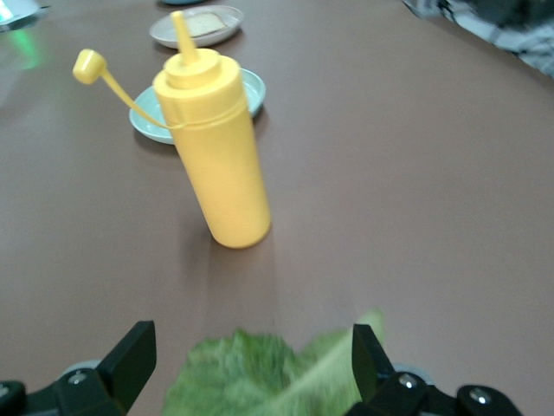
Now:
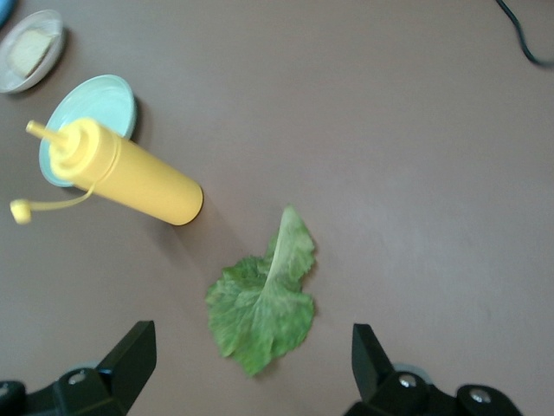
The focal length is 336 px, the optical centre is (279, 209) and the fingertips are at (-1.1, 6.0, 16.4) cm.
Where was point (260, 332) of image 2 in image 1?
out of view
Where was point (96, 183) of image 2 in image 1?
[186, 125]
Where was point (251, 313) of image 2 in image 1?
out of view
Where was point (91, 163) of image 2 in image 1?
[199, 99]
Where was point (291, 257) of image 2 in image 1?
[339, 380]
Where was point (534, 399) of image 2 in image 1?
out of view
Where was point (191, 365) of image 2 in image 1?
out of view
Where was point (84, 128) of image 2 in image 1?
[222, 63]
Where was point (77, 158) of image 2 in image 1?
[191, 83]
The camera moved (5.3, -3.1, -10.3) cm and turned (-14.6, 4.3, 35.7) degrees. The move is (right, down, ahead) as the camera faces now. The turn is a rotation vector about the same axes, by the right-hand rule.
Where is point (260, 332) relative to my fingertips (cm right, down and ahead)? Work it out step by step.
Same point in image 1: out of view, so can't triangulate
Depth by eye ≈ 33.9 cm
Right of the camera = (x − centre x) × depth ÷ focal length = (260 − 279) × 33.9 ÷ 336 = -1.9 cm
Down from the camera = (y − centre y) × depth ÷ focal length = (332 − 209) × 33.9 ÷ 336 = 12.4 cm
Offset = (right, down, depth) − fingertips = (-1.9, 12.4, 33.9) − (-1.1, 6.0, 16.4) = (-0.8, 6.4, 17.5) cm
Between the fingers? no
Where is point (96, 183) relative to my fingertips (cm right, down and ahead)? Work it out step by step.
Same point in image 1: (186, 125)
Lens distortion: small
With the camera's turn undone = (186, 125) rotated by (14.6, -4.3, -35.7) degrees = (89, 117)
Disparity in y = 117 − 183 = -66 px
Pixels from centre = 117 − 209 = -92 px
Depth = (focal length × move down − pixels from centre × move ahead) ÷ disparity = (336 × (-3.1) − (-92) × (-10.3)) ÷ (-66) = (-1041.6 − 947.6) ÷ (-66) = -1989.2 ÷ (-66) = 30.1 cm
Right of the camera ≈ -16.5 cm
Down from the camera ≈ -2.4 cm
Offset = (right, down, depth) − fingertips = (-16.5, -2.4, 30.1) − (-1.1, 6.0, 16.4) = (-15.4, -8.4, 13.7) cm
Between the fingers? no
